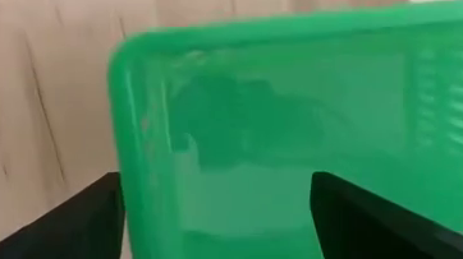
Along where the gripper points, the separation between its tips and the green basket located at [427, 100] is 4.8 cm.
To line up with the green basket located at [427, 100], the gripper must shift right.
